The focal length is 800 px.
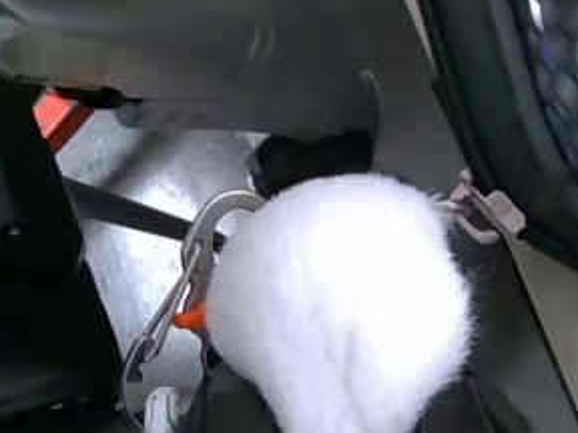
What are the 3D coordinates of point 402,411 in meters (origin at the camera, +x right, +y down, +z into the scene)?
(0.011, 0.018, 0.073)

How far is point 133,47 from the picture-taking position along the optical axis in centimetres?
35.4

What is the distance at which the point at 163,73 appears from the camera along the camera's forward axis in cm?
38.7

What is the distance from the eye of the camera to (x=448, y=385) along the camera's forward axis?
0.253ft

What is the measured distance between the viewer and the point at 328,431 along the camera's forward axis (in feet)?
0.235

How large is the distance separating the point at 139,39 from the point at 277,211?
0.287 metres

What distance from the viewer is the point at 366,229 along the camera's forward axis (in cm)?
8.2

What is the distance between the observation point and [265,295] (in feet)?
0.259

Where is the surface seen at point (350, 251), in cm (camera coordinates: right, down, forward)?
(0.6, 0.4, 8.0)

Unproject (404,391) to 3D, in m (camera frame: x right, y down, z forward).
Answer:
(0.011, 0.016, 0.074)

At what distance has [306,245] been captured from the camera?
0.263ft

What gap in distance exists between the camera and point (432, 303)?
3.11 inches

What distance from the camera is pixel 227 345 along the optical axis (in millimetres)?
79

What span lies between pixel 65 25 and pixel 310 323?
26.8 cm
